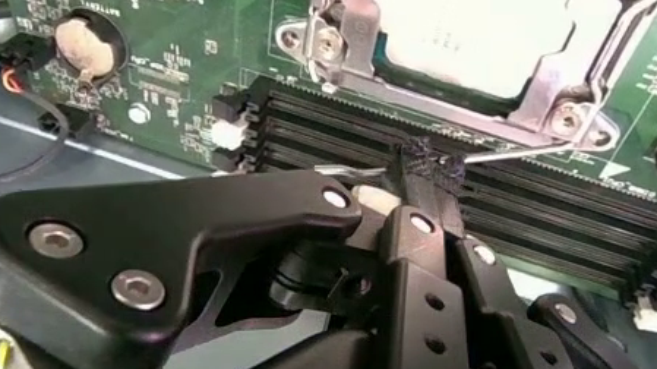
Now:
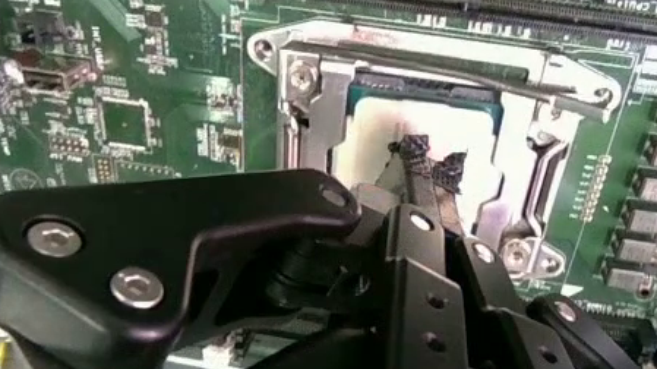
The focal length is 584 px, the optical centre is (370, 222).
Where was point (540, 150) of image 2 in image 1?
[626, 0]
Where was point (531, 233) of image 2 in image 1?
[590, 98]
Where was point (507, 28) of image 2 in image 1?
out of view
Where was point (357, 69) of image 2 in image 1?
out of view
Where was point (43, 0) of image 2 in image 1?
out of view
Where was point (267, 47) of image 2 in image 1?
out of view
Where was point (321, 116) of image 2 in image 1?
out of view
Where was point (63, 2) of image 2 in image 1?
out of view
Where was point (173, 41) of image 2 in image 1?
out of view
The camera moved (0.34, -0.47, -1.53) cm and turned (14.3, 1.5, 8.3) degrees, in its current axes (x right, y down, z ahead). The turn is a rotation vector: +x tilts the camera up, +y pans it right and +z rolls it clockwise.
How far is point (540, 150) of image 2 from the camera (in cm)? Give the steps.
In image 1: (626, 0)
Lens distortion: small
Without the rotation = (626, 0) rotated by (-14.3, -1.5, -8.3) degrees = (570, 126)
Shift in x = 570 - 540 = 30 px
Pixels from centre = 570 - 370 = 200 px
Depth = (focal length * move right - pixels from centre * move ahead) / shift = (584 * 0.34 - 200 * (-1.53)) / 30 = (198.56 - (-306)) / 30 = 504.56 / 30 = 16.8 cm
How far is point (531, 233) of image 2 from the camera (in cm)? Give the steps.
In image 1: (590, 98)
Lens distortion: small
Without the rotation = (590, 98) rotated by (-14.3, -1.5, -8.3) degrees = (558, 217)
Shift in x = 558 - 531 = 27 px
Pixels from centre = 558 - 370 = 188 px
Depth = (focal length * move right - pixels from centre * move ahead) / shift = (584 * 0.34 - 188 * (-1.53)) / 27 = (198.56 - (-287.64)) / 27 = 486.2 / 27 = 18.0 cm
